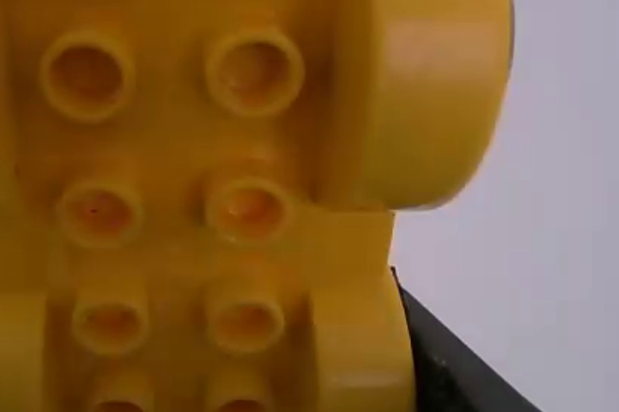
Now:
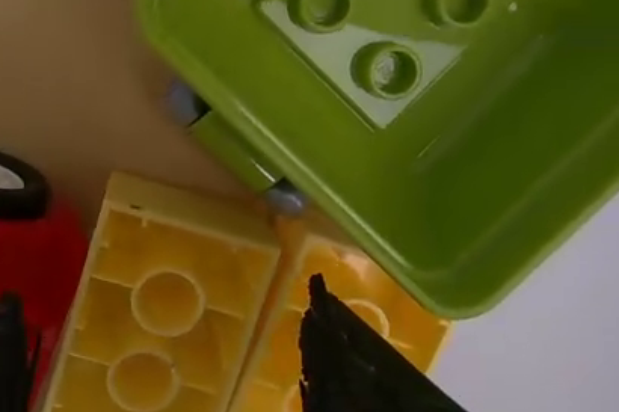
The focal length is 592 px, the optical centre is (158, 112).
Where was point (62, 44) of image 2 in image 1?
out of view
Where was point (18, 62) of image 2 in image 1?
out of view
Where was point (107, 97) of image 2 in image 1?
out of view
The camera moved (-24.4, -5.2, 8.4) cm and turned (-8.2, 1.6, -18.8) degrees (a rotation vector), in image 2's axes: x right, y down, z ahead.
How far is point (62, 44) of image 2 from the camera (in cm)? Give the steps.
In image 1: out of view, so can't triangulate
Depth by eye ≈ 12.1 cm
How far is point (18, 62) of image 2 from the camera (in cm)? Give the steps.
In image 1: out of view, so can't triangulate
Depth by eye ≈ 12.2 cm
